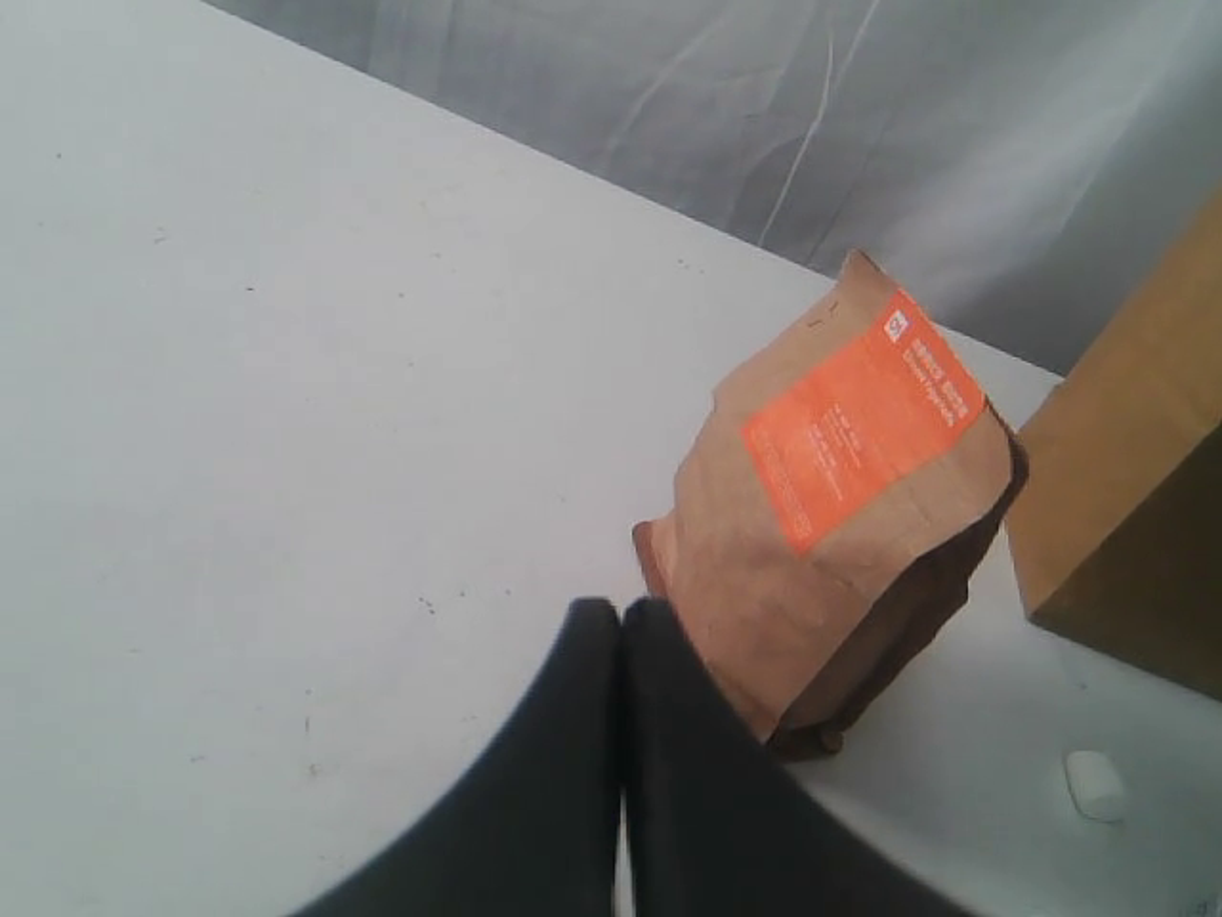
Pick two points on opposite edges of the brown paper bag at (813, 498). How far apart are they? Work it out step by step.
True span ≈ 12.4 cm
Edges: (713, 409), (948, 617)
Span in the image = sqrt((948 - 713)^2 + (617 - 409)^2) = 314 px
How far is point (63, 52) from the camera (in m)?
0.591
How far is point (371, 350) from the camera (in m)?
0.487
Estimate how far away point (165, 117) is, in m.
0.578
